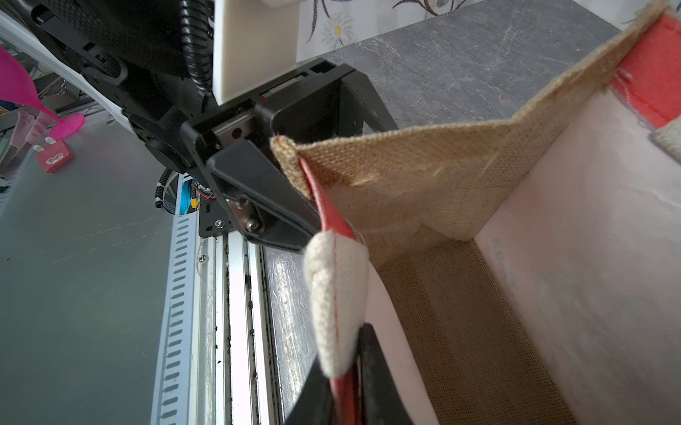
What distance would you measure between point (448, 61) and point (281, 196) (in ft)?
1.66

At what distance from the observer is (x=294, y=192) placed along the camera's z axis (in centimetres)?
11.0

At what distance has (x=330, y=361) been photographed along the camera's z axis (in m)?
0.07

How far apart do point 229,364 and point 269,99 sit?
0.30 metres

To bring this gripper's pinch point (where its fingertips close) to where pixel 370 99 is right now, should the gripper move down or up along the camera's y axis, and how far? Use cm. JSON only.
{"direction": "up", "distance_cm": 11.2}

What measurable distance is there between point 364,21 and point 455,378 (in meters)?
0.66

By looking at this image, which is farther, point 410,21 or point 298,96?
point 410,21

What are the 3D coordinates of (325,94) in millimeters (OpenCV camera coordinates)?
(-12, -63, 145)

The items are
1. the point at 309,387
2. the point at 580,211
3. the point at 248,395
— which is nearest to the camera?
the point at 309,387

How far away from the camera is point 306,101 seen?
0.14 metres

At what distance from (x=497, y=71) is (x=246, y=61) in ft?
1.59

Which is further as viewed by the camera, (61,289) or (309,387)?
(61,289)

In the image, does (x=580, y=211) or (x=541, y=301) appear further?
(x=541, y=301)

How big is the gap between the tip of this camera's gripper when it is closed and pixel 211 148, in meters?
0.11

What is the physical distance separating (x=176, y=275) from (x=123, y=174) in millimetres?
258

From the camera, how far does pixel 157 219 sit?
391mm

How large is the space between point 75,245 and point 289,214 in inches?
19.91

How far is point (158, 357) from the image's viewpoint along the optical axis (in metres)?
0.30

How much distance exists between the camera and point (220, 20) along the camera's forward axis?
0.343 ft

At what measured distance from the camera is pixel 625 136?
0.13 m

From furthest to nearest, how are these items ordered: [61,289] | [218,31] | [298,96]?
[61,289]
[298,96]
[218,31]

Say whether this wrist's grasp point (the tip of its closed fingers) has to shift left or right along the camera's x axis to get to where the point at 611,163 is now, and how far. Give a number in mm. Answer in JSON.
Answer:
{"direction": "right", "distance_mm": 152}

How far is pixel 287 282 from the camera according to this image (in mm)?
319

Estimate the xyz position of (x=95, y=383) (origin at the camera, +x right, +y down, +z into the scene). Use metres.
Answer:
(-0.305, 0.202, 0.293)

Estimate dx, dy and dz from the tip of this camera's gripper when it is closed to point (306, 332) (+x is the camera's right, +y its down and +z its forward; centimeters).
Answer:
(-4.7, 9.1, 19.3)

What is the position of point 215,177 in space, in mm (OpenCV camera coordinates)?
(-64, -13, 119)

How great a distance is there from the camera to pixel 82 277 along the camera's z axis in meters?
0.36
